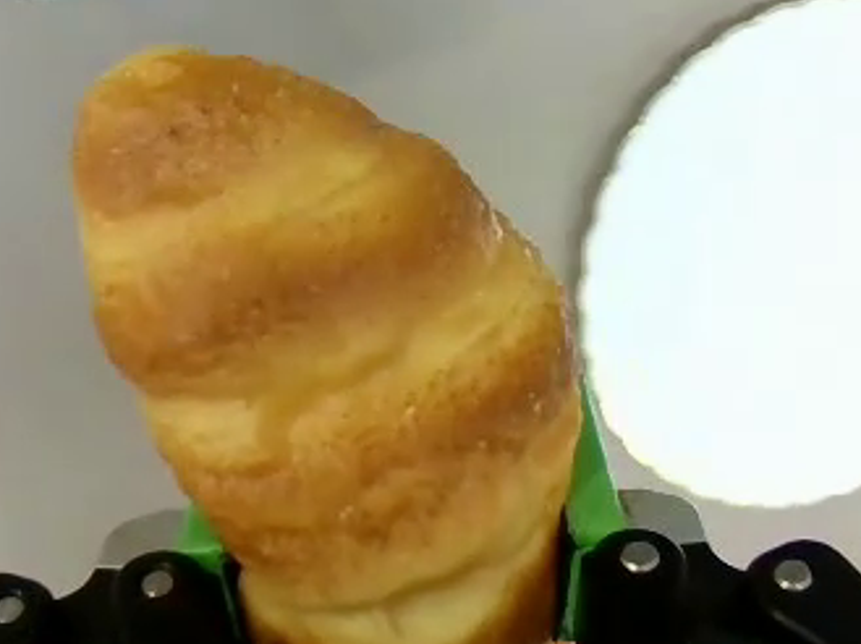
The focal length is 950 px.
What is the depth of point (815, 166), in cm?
33.9
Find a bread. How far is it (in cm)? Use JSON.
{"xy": [338, 331], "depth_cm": 10.1}
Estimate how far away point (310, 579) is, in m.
0.104
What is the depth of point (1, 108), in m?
0.340
